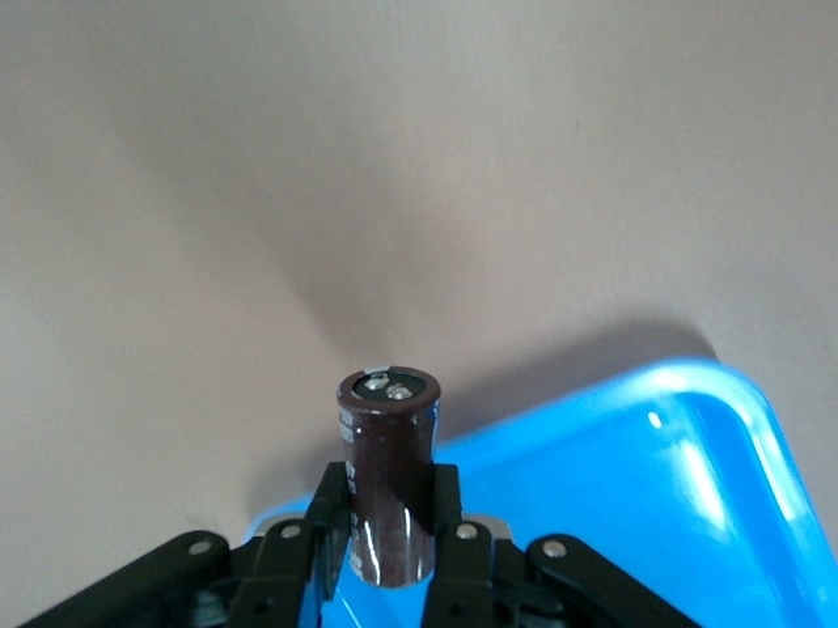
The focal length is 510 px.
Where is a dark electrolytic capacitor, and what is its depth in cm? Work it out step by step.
Position in the image: (388, 402)
Endpoints: (388, 366), (388, 586)
Apparent span = 586 - 366 = 220 px
Actual span ~ 6.5 cm
Depth = focal length * actual span / apparent span = 510 * 6.5 / 220 = 15.1 cm
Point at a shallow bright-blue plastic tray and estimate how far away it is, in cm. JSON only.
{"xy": [661, 465], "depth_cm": 24.3}
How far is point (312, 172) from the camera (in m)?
0.242
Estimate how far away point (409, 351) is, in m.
0.256
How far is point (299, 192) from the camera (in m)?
0.246
